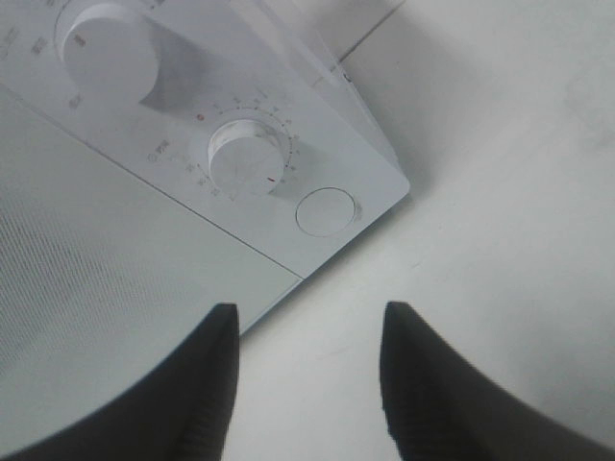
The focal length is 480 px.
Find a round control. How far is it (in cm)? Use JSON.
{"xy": [110, 55], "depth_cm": 19.5}
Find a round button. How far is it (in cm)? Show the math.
Pixel: (325, 211)
Edge pixels: (299, 225), (352, 198)
Span in pixels = sqrt((352 - 299)^2 + (225 - 198)^2) = 59 px
Physical span ≈ 3.5 cm
Distance from the camera = focal length * physical span / span in pixels = 480 * 3.5 / 59 = 28.5 cm
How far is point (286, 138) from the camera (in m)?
0.247
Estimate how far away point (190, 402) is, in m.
0.074
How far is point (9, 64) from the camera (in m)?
0.205
